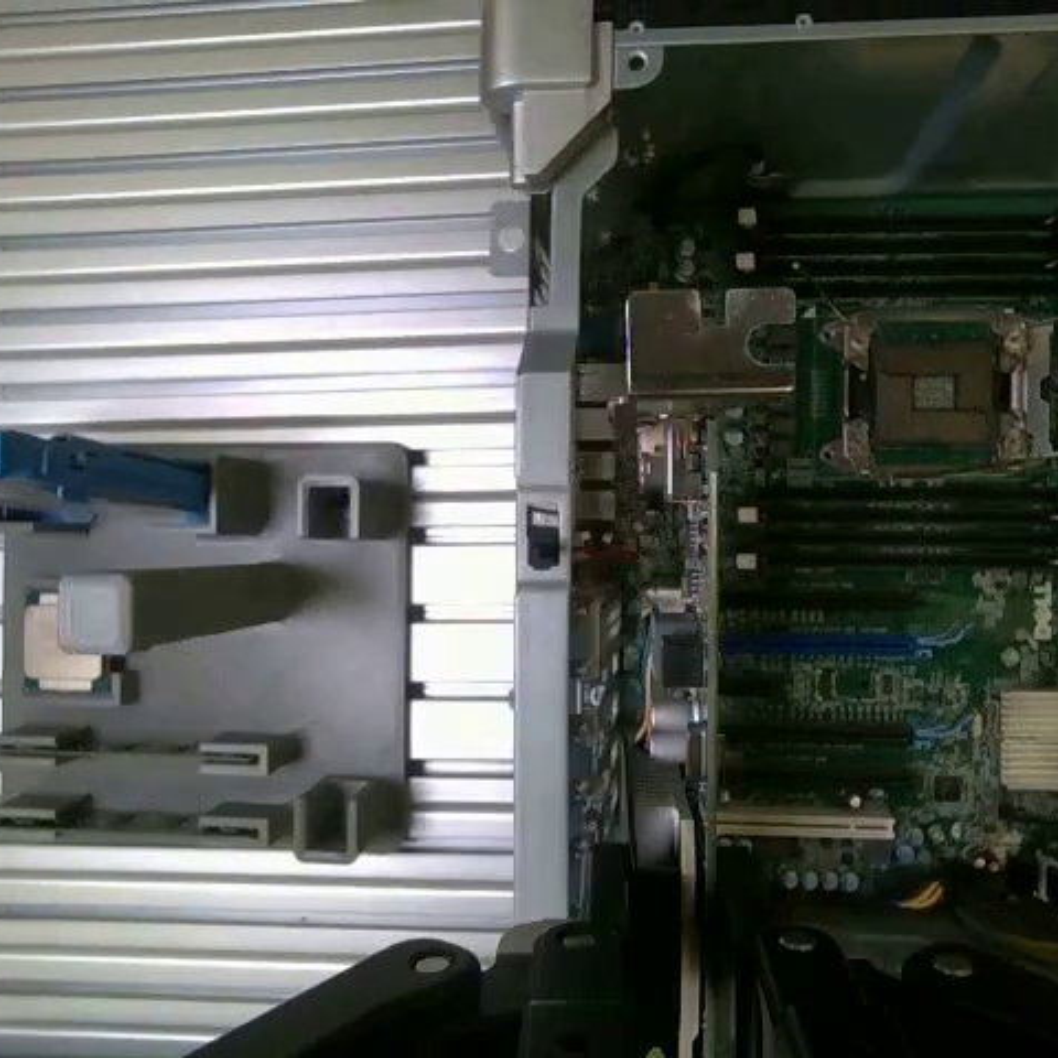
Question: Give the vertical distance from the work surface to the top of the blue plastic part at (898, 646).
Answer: Its top is 1.0 inches up.

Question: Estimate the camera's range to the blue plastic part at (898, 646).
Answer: Maybe 15.6 inches.

